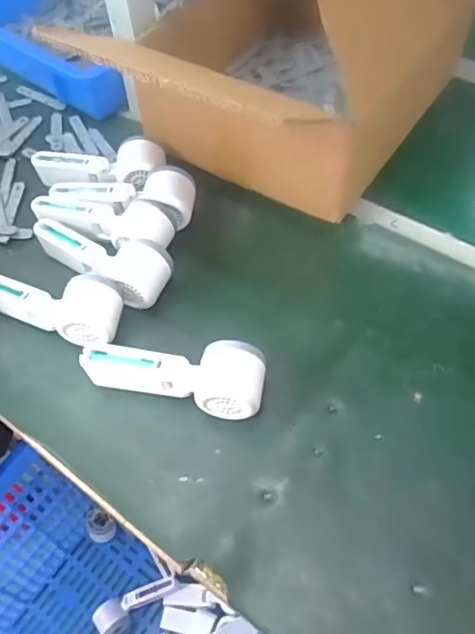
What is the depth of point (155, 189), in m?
0.61
